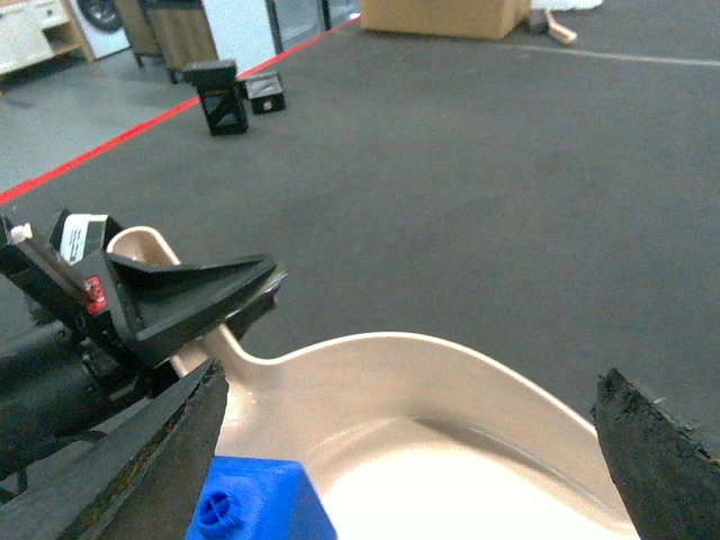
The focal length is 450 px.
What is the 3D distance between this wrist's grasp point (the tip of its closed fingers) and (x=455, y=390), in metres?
0.144

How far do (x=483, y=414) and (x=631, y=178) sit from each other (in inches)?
24.23

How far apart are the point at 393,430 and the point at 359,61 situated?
1.190m

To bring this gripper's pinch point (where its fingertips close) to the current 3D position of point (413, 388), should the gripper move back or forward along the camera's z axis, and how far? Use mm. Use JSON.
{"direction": "forward", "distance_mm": 141}

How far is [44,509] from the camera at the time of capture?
6.2 cm

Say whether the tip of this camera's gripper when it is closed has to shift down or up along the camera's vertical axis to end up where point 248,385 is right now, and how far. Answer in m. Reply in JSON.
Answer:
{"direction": "down", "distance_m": 0.032}

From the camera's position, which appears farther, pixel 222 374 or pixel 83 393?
pixel 83 393

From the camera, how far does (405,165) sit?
78.6 cm

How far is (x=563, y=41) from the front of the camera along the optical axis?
1.197 metres

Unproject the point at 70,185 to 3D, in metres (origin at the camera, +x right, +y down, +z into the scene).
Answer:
(-0.545, -0.171, 0.823)

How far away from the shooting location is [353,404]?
0.808 ft

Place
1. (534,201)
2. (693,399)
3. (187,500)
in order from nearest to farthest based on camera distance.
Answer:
(187,500) < (693,399) < (534,201)

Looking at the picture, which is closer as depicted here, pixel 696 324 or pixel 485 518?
pixel 485 518

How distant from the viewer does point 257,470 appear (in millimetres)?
170

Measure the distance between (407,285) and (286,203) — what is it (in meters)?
0.283

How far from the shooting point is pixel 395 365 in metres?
0.234

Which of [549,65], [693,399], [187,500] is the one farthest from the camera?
[549,65]

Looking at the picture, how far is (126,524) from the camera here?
0.066 meters

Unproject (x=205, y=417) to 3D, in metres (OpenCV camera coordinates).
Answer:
(-0.032, 0.027, 0.088)

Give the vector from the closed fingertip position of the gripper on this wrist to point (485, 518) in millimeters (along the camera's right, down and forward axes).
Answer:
(49, 95, 119)

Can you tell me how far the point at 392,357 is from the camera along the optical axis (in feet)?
0.760

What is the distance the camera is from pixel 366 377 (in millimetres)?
238

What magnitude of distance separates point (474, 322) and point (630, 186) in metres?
0.384

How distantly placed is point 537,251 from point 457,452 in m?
0.396

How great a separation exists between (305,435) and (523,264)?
15.95 inches

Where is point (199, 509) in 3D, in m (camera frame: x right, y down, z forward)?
(-0.066, 0.091, 0.176)

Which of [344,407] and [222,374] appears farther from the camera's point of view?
[344,407]
